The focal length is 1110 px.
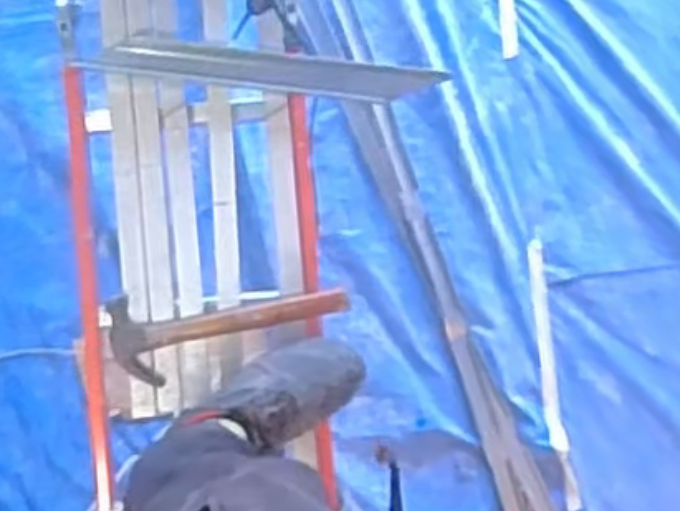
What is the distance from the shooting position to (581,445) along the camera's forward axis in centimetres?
268.3

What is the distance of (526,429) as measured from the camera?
2634 millimetres

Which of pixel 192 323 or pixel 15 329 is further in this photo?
pixel 15 329

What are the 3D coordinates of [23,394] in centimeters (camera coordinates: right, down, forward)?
(-73.7, 32.4, 254.5)

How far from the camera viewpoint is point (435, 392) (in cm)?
260.0

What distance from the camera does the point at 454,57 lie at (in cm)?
268.6

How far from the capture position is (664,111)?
2830mm

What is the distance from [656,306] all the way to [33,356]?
57.78 inches

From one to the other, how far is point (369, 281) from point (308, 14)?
649mm

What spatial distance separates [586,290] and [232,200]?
4.681 ft

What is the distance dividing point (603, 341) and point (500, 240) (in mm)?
340

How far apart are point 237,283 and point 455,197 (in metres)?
1.252

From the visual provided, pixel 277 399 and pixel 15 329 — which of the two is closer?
pixel 277 399

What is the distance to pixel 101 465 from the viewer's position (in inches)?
58.86

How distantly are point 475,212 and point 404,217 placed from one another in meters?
0.181

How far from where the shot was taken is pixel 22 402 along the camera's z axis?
8.392 ft

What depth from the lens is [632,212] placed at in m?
2.729

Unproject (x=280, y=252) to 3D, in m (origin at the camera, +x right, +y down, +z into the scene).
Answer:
(-0.081, -0.004, 1.517)

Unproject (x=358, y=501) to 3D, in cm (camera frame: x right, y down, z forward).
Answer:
(4.0, 55.4, 250.1)

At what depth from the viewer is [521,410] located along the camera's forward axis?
264.0cm

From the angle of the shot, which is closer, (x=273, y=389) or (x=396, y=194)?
(x=273, y=389)
